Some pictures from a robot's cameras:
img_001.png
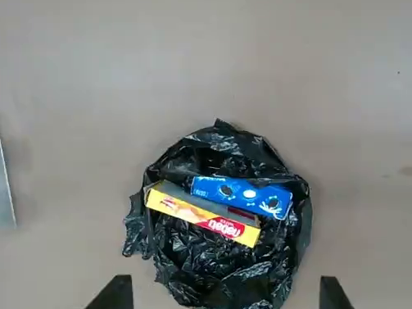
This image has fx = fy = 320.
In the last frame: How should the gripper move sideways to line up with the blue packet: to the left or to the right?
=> right
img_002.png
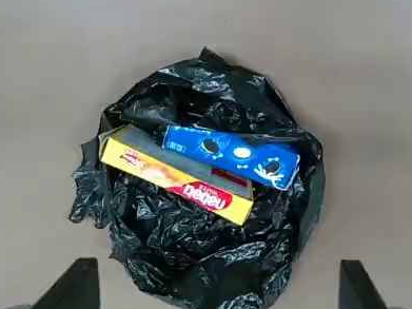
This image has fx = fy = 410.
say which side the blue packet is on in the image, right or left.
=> right
